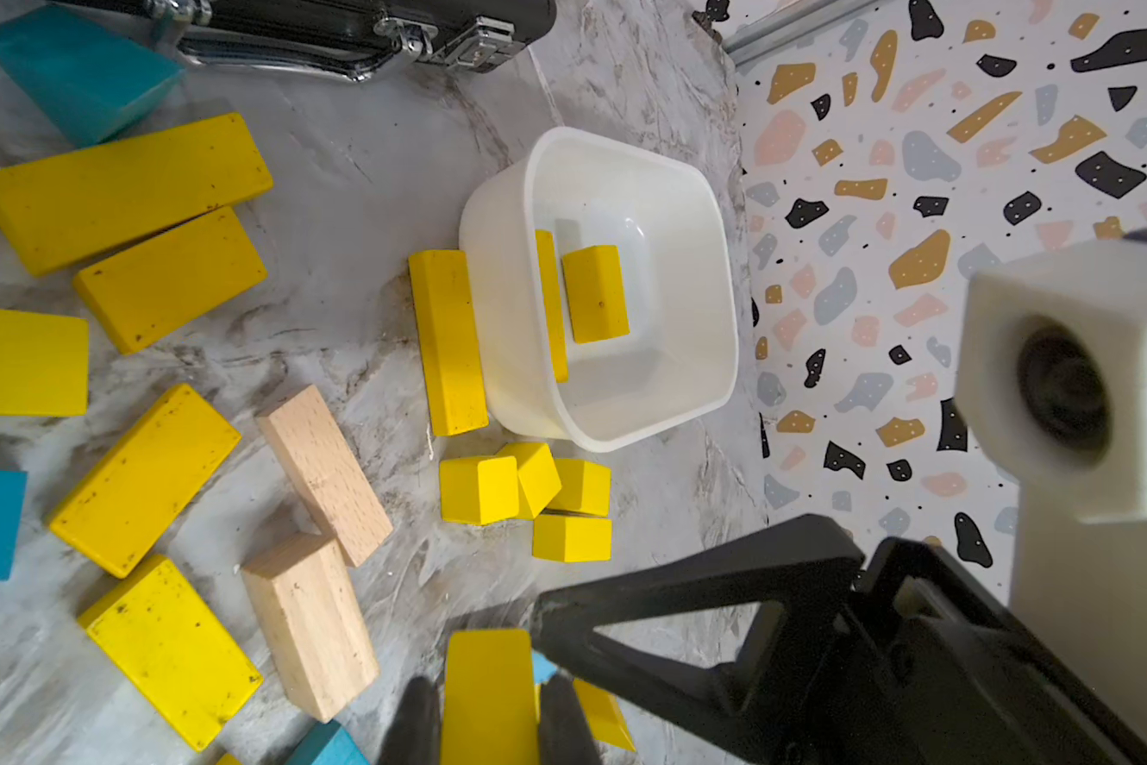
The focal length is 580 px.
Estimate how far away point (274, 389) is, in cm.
24.8
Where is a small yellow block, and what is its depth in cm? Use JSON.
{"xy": [153, 624], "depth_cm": 19.5}
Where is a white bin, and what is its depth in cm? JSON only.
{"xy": [590, 190], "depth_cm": 40.6}
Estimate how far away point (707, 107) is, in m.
0.614
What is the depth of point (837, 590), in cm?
13.7
